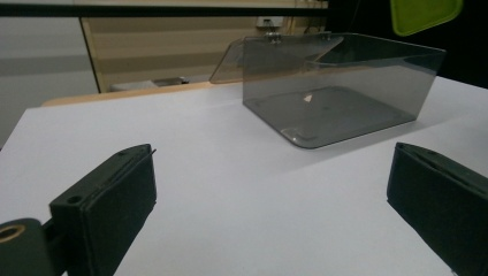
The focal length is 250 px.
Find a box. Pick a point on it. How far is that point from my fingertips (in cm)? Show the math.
Where the fingertips would meet: pixel (265, 154), depth ≈ 11.4 cm
Box: pixel (336, 86), depth ≈ 25.6 cm
Ahead = object depth - fingertip depth = 25.6 - 11.4 = 14.2 cm
Right of the fingertips ≈ 8.5 cm
Down from the fingertips ≈ -6.0 cm
Total distance = √(ahead² + right² + down²) = √(14.2² + 8.5² + (-6.0)²) = 17.6 cm
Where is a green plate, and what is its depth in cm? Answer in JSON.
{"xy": [417, 14], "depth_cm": 32.5}
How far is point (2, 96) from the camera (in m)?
1.125
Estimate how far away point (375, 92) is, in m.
0.289
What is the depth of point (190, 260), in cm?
16.4
